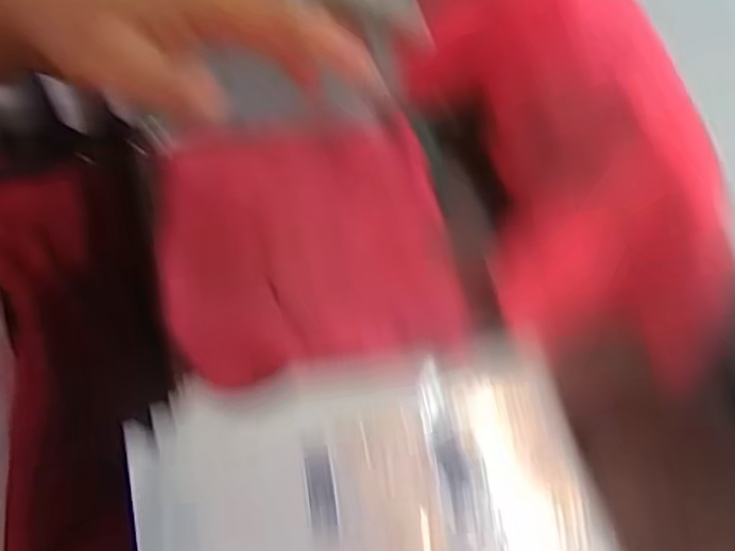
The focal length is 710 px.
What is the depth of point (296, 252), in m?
0.400
